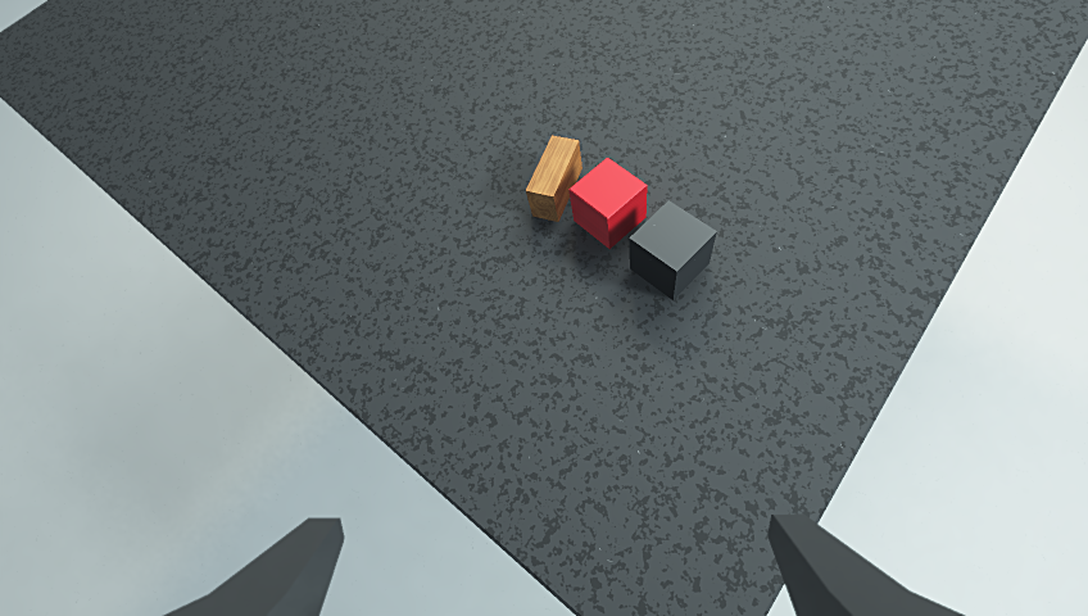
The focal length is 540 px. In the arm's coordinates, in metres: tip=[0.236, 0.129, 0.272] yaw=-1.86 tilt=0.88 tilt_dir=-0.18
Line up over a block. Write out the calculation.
Block: at (671, 249)
Spot straight below the gripper: (605, 562)
Error right in the picture: about 0.053 m
Error up in the picture: about 0.172 m
Picture right, in the arm's axes = (cos(yaw), sin(yaw)) = (cos(-1.86), sin(-1.86)) = (-0.285, -0.958)
Picture up, in the arm's axes = (-sin(yaw), cos(yaw)) = (0.958, -0.285)
Move = error right * picture right + error up * picture up = 0.053 * (-0.285, -0.958) + 0.172 * (0.958, -0.285) = (0.150, -0.100) m
Goal = tip + move = (0.236, 0.129) + (0.150, -0.100) = (0.386, 0.029) m
Length of the move = sqrt(0.150^2 + (-0.100)^2) = 0.180 m
Lined up to begin with (within 0.02 m)? 0.180 >= 0.02, so no
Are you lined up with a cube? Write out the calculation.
Cube: at (608, 202)
Spot straight below the gripper: (605, 562)
Error right in the picture: about 0.017 m
Error up in the picture: about 0.214 m
Picture right, in the arm's axes = (cos(yaw), sin(yaw)) = (cos(-1.86), sin(-1.86)) = (-0.285, -0.958)
Picture up, in the arm's axes = (-sin(yaw), cos(yaw)) = (0.958, -0.285)
Move = error right * picture right + error up * picture up = 0.017 * (-0.285, -0.958) + 0.214 * (0.958, -0.285) = (0.200, -0.077) m
Goal = tip + move = (0.236, 0.129) + (0.200, -0.077) = (0.436, 0.052) m
Length of the move = sqrt(0.200^2 + (-0.077)^2) = 0.214 m
Lined up (within 0.02 m)? 0.214 >= 0.02, so no
